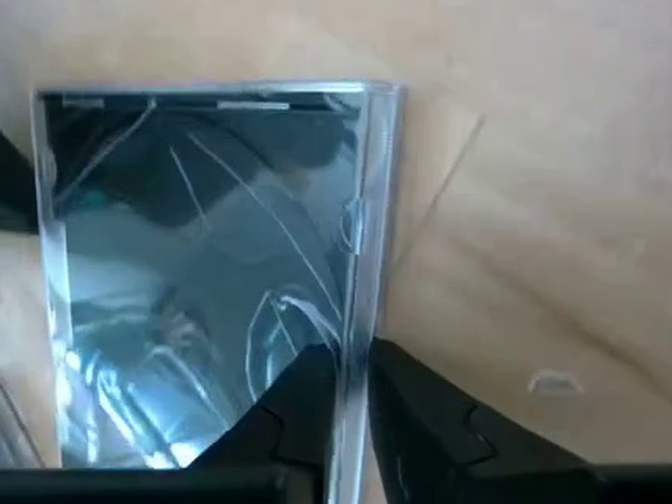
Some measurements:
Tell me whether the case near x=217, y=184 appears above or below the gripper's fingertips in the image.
The case near x=217, y=184 appears above the gripper's fingertips in the image.
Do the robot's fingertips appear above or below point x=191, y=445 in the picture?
In the picture, the robot's fingertips are above point x=191, y=445.
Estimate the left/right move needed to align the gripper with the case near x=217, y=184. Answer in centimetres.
3.1 centimetres to the left, approximately.
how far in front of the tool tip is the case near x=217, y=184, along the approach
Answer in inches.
About 1.5 inches.
